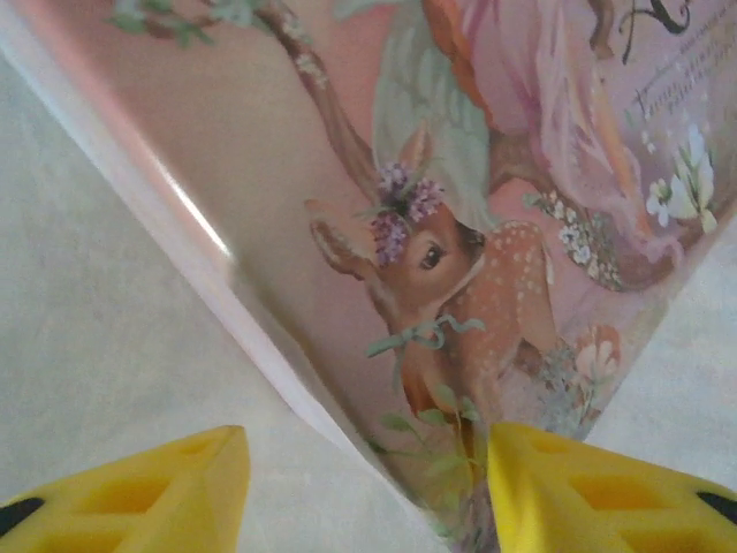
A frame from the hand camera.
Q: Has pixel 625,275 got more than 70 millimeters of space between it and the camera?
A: Yep
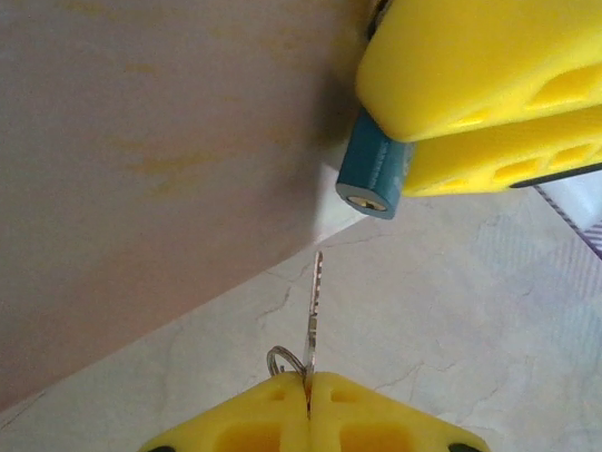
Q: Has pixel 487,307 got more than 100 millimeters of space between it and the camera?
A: Yep
